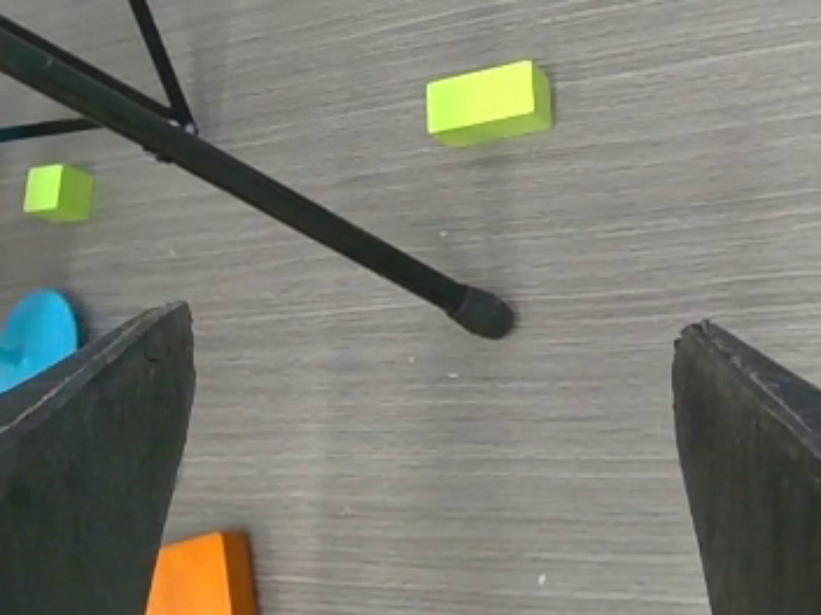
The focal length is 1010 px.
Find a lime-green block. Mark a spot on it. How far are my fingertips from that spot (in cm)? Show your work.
Where the fingertips would meet: at (422, 336), depth ≈ 14.9 cm
Lime-green block: at (483, 103), depth ≈ 43.8 cm
Ahead = object depth - fingertip depth = 43.8 - 14.9 = 28.9 cm
Right of the fingertips ≈ 2.0 cm
Down from the fingertips ≈ -6.8 cm
Straight-line distance = sqrt(ahead^2 + right^2 + down^2) = sqrt(28.9^2 + 2.0^2 + (-6.8)^2) = 29.8 cm
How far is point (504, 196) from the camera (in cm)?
45.0
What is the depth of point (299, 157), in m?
0.504
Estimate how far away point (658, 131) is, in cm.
42.7
